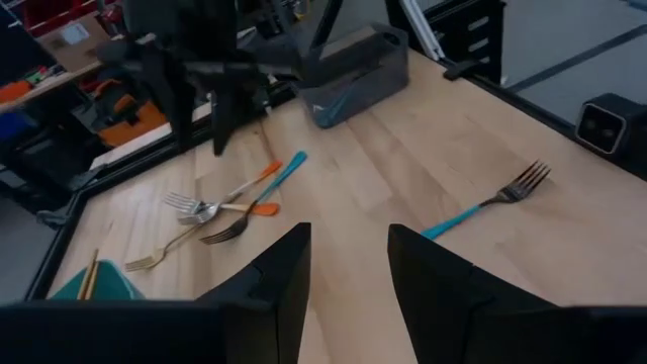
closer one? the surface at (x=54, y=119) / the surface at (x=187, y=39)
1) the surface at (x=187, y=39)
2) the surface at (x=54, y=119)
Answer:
1
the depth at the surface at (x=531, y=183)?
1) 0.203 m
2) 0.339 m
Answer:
2
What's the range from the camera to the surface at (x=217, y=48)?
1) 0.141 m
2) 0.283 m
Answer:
2
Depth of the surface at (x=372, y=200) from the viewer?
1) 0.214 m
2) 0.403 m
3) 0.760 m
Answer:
2
